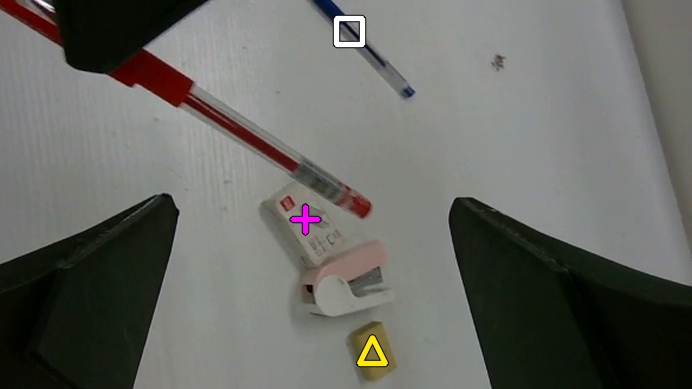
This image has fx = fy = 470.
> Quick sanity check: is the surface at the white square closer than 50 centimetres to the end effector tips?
yes
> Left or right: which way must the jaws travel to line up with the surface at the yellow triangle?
I'd say right.
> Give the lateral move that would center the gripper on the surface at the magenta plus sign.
0.3 centimetres to the left, approximately.
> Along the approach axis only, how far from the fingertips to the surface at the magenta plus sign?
Estimated 8.1 centimetres.
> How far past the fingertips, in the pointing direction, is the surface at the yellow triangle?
The surface at the yellow triangle is 1.7 centimetres ahead.
